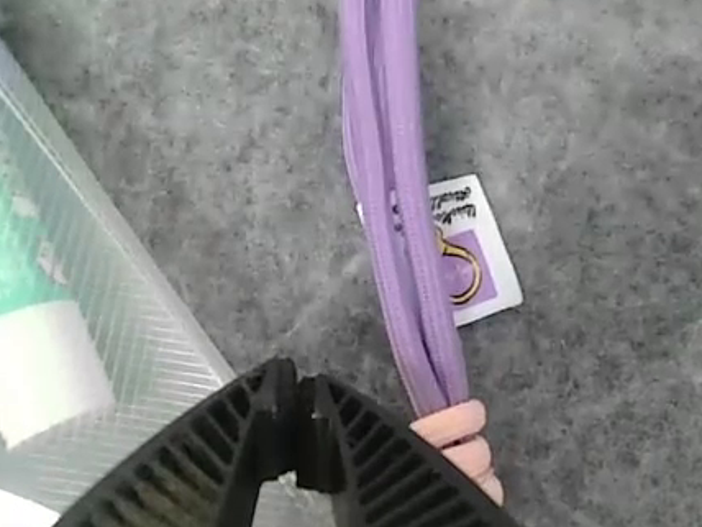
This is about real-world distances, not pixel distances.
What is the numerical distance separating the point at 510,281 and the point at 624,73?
0.178ft

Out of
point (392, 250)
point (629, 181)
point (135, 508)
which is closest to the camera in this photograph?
point (135, 508)

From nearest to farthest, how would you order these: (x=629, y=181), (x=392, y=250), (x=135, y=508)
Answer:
(x=135, y=508) → (x=392, y=250) → (x=629, y=181)

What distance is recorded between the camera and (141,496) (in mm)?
95

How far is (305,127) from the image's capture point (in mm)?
160

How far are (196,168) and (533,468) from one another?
93 mm

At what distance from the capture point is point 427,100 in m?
0.162

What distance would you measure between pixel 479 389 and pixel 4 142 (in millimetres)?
105

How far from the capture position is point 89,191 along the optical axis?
154mm

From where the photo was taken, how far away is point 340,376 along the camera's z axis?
148mm

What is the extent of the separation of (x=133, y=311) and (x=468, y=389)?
0.069 meters

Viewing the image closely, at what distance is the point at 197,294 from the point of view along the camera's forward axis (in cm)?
15.2

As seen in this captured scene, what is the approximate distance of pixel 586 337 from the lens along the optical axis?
0.150m

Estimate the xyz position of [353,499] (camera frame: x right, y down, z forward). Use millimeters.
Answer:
(0, 31, 97)

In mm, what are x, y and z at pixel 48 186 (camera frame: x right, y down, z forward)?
(-60, -15, 149)

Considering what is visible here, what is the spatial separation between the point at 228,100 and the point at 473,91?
0.175 ft

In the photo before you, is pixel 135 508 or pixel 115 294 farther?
pixel 115 294

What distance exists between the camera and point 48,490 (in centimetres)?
13.3

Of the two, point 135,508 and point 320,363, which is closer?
point 135,508

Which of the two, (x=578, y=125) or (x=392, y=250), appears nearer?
(x=392, y=250)

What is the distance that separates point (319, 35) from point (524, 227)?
6.2 centimetres

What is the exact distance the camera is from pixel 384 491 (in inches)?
3.88

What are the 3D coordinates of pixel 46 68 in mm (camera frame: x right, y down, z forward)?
(-66, -43, 163)
